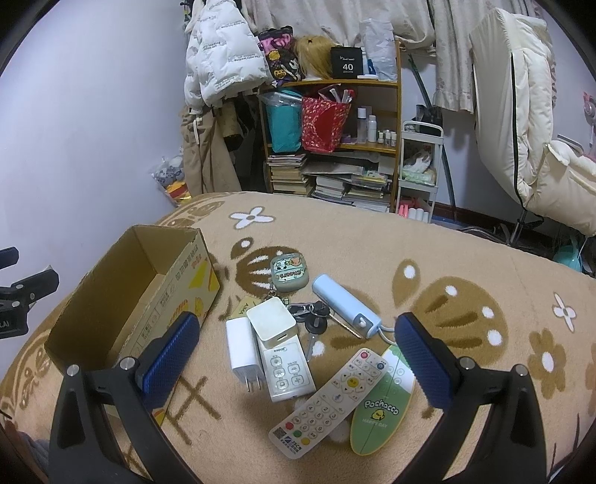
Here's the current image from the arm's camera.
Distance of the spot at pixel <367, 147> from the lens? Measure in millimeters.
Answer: 971 millimeters
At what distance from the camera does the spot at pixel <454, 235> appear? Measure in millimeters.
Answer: 404 millimeters
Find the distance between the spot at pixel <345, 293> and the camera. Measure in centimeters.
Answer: 29.1 centimeters
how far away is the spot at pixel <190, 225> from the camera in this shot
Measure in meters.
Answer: 0.529 meters
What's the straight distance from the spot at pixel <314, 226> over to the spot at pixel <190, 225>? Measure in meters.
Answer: 0.308 meters
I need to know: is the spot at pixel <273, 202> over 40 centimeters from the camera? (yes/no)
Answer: Yes
